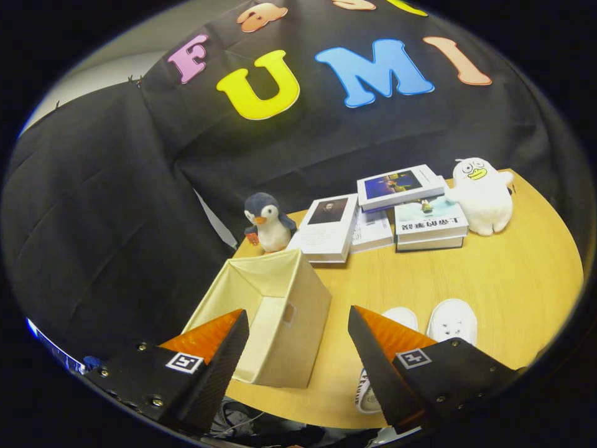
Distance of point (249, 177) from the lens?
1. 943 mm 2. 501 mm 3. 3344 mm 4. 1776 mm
1. 943 mm
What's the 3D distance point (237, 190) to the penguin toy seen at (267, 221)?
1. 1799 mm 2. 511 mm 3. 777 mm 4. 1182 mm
2. 511 mm
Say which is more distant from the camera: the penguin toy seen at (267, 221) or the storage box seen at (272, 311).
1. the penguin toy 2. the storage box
1. the penguin toy
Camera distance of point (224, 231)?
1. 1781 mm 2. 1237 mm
2. 1237 mm
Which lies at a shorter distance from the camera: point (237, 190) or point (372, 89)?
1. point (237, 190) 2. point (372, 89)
2. point (372, 89)
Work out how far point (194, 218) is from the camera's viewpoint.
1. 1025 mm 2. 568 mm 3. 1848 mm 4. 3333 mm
1. 1025 mm
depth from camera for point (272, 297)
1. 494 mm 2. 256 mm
1. 494 mm
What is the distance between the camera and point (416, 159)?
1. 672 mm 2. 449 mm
1. 672 mm
